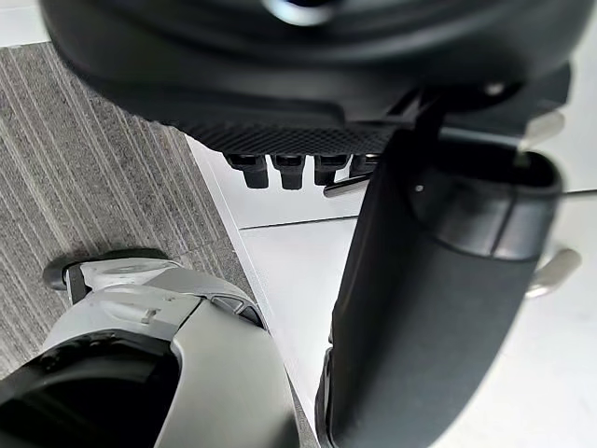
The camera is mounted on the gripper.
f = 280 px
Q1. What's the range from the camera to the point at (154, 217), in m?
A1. Estimated at 0.579 meters.

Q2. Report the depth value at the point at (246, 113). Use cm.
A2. 5.6 centimeters.

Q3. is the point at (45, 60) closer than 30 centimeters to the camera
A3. No.

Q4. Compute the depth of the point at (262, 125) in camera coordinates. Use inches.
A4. Somewhere near 2.5 inches.

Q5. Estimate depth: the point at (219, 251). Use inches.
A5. I'd say 25.5 inches.

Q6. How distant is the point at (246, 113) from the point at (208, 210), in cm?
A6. Best guess: 61.9 centimeters.

